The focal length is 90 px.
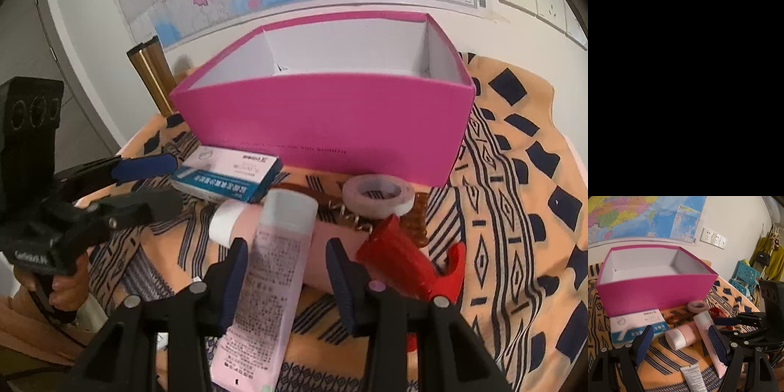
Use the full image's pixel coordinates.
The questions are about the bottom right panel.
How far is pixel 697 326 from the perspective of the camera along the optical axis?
0.578ft

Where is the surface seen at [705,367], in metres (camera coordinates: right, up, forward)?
(0.043, -0.148, 0.145)

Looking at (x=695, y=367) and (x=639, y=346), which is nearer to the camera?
(x=639, y=346)

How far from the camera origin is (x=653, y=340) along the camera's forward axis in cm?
16.3

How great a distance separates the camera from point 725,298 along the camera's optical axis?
385mm

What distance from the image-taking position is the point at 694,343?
0.19 meters

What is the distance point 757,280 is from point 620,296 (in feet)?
3.87

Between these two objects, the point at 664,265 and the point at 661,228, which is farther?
the point at 664,265

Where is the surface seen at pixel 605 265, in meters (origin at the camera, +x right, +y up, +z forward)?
(-0.195, 0.075, 0.157)

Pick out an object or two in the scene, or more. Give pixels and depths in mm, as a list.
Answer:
- blue-and-white medicine box [638, 324]: 163 mm
- pink box [656, 292]: 182 mm

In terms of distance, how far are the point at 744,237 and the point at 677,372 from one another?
1.05 meters

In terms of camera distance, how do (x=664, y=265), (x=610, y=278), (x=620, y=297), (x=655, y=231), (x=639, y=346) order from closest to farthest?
(x=639, y=346) < (x=620, y=297) < (x=610, y=278) < (x=655, y=231) < (x=664, y=265)

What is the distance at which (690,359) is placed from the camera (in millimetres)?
153

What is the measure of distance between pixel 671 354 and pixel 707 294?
26.6 centimetres

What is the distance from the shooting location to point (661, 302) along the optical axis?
21.0 cm

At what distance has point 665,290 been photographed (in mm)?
192

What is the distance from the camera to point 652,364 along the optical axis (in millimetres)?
126

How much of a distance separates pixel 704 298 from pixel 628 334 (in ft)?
0.87
